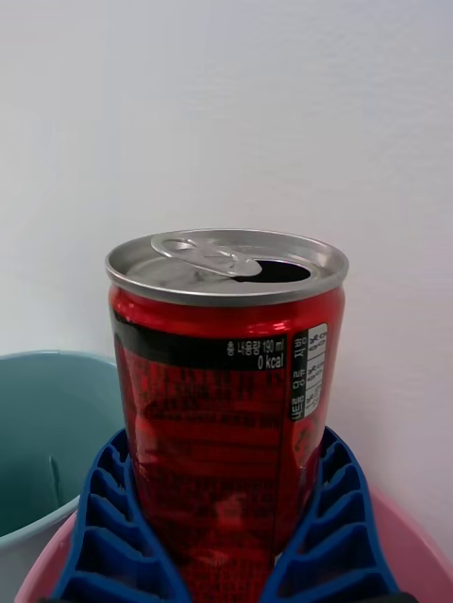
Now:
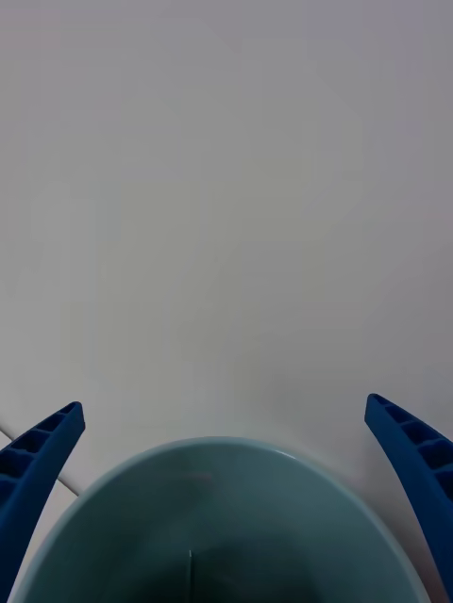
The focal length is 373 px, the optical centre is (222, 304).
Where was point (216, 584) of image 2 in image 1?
[73, 485]
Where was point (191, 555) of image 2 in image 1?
[50, 459]
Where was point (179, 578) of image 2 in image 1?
[43, 482]
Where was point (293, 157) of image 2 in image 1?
[62, 138]
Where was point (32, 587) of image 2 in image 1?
out of view
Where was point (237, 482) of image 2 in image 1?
[68, 387]
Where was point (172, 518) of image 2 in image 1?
[24, 422]
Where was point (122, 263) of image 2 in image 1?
out of view
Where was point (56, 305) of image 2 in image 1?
out of view
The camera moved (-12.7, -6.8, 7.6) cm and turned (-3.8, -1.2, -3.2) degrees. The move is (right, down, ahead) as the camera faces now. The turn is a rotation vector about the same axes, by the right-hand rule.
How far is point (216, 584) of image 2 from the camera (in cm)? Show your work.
In image 1: (73, 485)
Lens distortion: too large to triangulate
Depth ≈ 25.9 cm
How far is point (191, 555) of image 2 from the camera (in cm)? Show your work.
In image 1: (50, 459)
Lens distortion: too large to triangulate
Depth ≈ 25.2 cm
